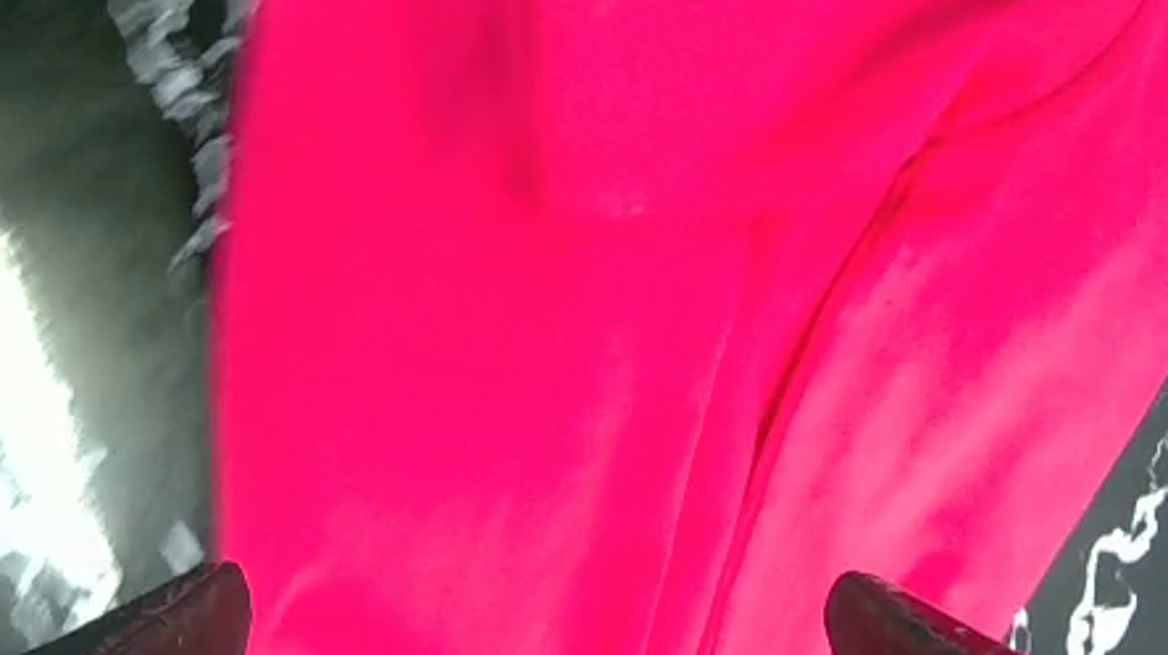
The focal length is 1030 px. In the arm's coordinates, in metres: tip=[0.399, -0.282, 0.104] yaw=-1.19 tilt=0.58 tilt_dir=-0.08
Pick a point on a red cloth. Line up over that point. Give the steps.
Red cloth: pixel (743, 203)
Where the gripper would land: (434, 417)
Offset right in the image ≈ 0.068 m
Offset up in the image ≈ 0.045 m
Image right, in the arm's axes = (cos(yaw), sin(yaw)) = (cos(-1.19), sin(-1.19)) = (0.372, -0.928)
Image up, in the arm's axes = (-sin(yaw), cos(yaw)) = (0.928, 0.372)
Move = offset right × image right + offset up × image up = 0.068 × (0.372, -0.928) + 0.045 × (0.928, 0.372) = (0.067, -0.046) m
Target = tip + move = (0.399, -0.282) + (0.067, -0.046) = (0.466, -0.328) m
Distance to move = √(0.067² + (-0.046)²) = 0.081 m
Lined up to begin with (within 0.02 m)? 0.081 ≥ 0.02, so no
